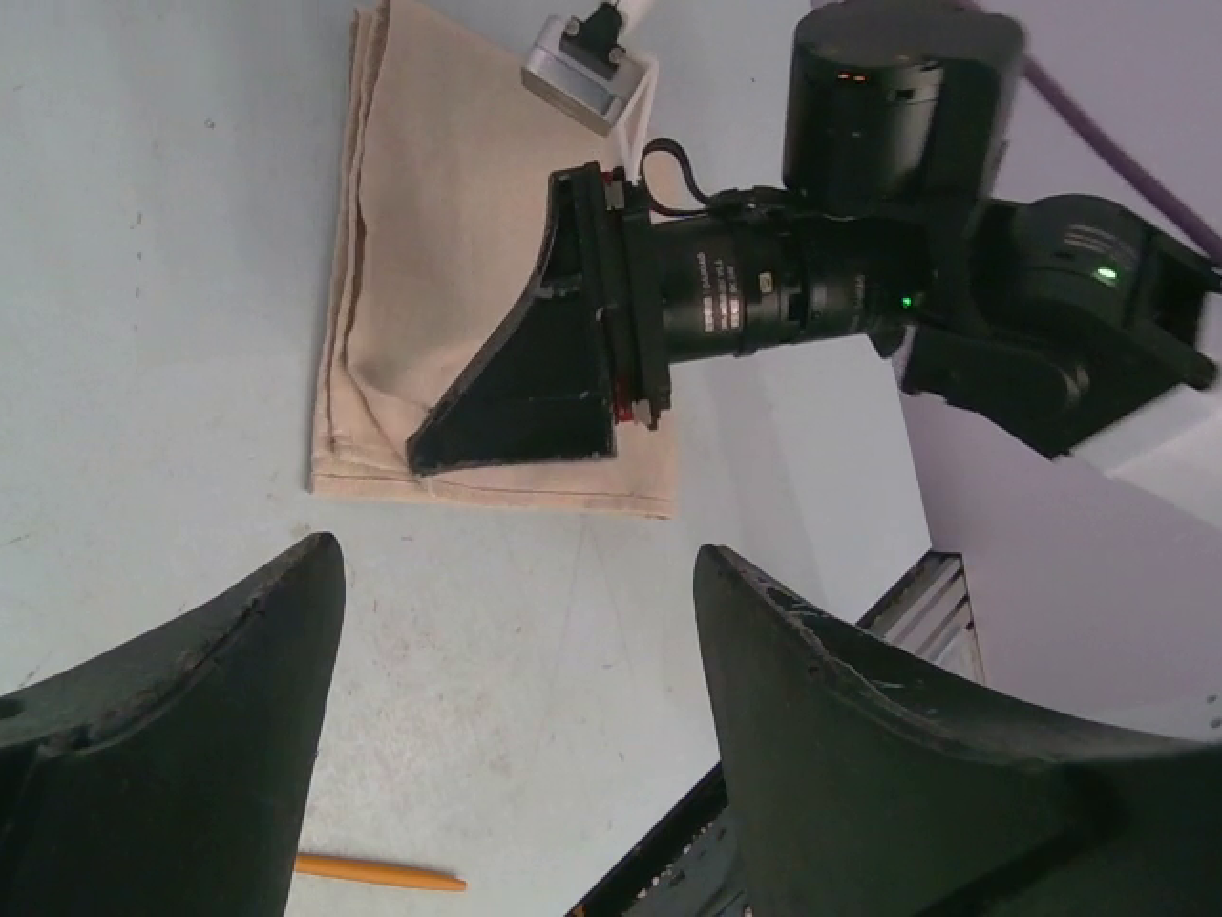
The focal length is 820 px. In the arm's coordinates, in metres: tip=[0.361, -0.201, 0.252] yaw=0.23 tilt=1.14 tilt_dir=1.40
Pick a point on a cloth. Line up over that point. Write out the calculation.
Cloth: at (459, 144)
Spot straight below the gripper: (139, 558)
Error right in the picture ≈ 0.153 m
Error up in the picture ≈ 0.225 m
Picture right, in the arm's axes = (cos(yaw), sin(yaw)) = (cos(0.23), sin(0.23)) = (0.974, 0.228)
Picture up, in the arm's axes = (-sin(yaw), cos(yaw)) = (-0.228, 0.974)
Move = error right × picture right + error up × picture up = 0.153 × (0.974, 0.228) + 0.225 × (-0.228, 0.974) = (0.098, 0.254) m
Target = tip + move = (0.361, -0.201) + (0.098, 0.254) = (0.459, 0.053) m
Length of the move = √(0.098² + 0.254²) = 0.272 m
Lined up to begin with (within 0.02 m)? 0.272 ≥ 0.02, so no
